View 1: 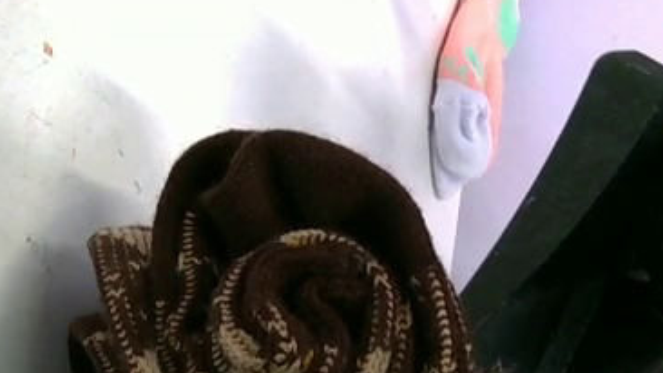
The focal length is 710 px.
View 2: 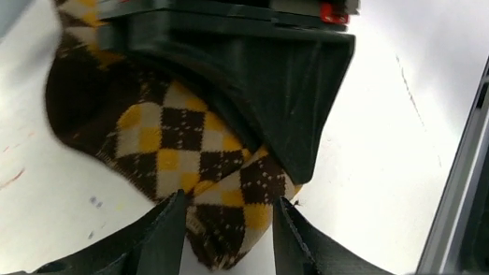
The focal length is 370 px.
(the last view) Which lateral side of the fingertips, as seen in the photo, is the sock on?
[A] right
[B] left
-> [B] left
